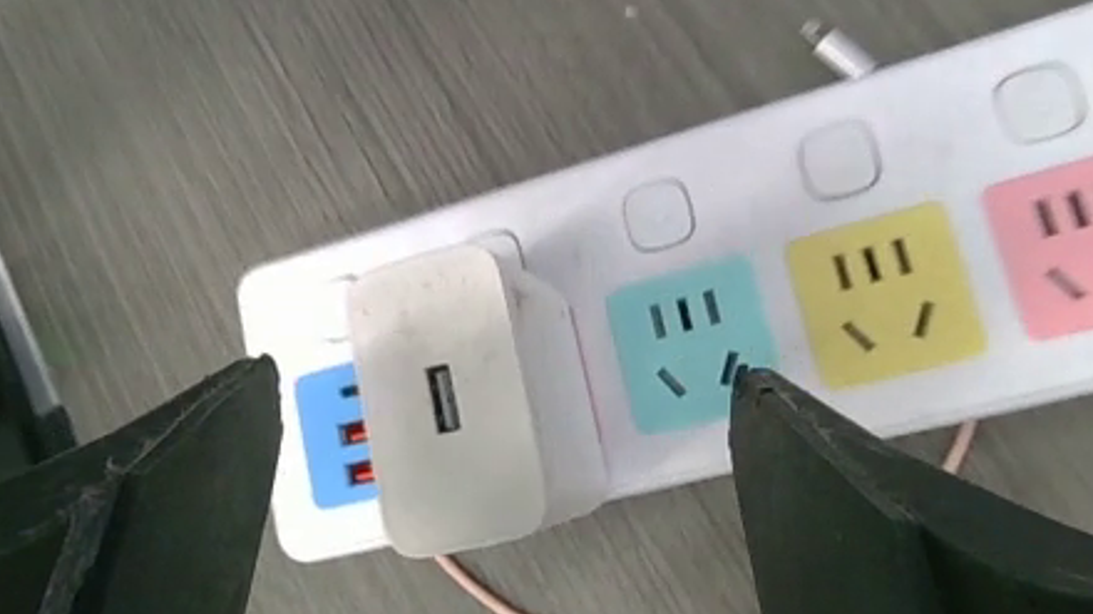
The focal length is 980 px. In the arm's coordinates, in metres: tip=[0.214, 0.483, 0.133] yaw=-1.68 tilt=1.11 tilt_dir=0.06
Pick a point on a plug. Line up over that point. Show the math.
Plug: at (463, 401)
Going straight down, the gripper lands at: (552, 406)
Error right in the picture ≈ -0.014 m
Error up in the picture ≈ 0.000 m
Picture right, in the arm's axes = (cos(yaw), sin(yaw)) = (cos(-1.68), sin(-1.68)) = (-0.109, -0.994)
Picture up, in the arm's axes = (-sin(yaw), cos(yaw)) = (0.994, -0.109)
Move = error right × picture right + error up × picture up = -0.014 × (-0.109, -0.994) + 0.000 × (0.994, -0.109) = (0.002, 0.014) m
New position = tip + move = (0.214, 0.483) + (0.002, 0.014) = (0.216, 0.497) m
Length of the move = √(0.002² + 0.014²) = 0.014 m
Lined up before the move (within 0.02 m)? 0.014 < 0.02, so yes
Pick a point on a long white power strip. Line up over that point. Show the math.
Long white power strip: at (883, 267)
Going straight down, the gripper lands at: (552, 406)
Error right in the picture ≈ 0.060 m
Error up in the picture ≈ 0.033 m
Picture right, in the arm's axes = (cos(yaw), sin(yaw)) = (cos(-1.68), sin(-1.68)) = (-0.109, -0.994)
Picture up, in the arm's axes = (-sin(yaw), cos(yaw)) = (0.994, -0.109)
Move = error right × picture right + error up × picture up = 0.060 × (-0.109, -0.994) + 0.033 × (0.994, -0.109) = (0.026, -0.063) m
New position = tip + move = (0.214, 0.483) + (0.026, -0.063) = (0.240, 0.420) m
Length of the move = √(0.026² + (-0.063)²) = 0.068 m
Lined up before the move (within 0.02 m)? 0.068 ≥ 0.02, so no
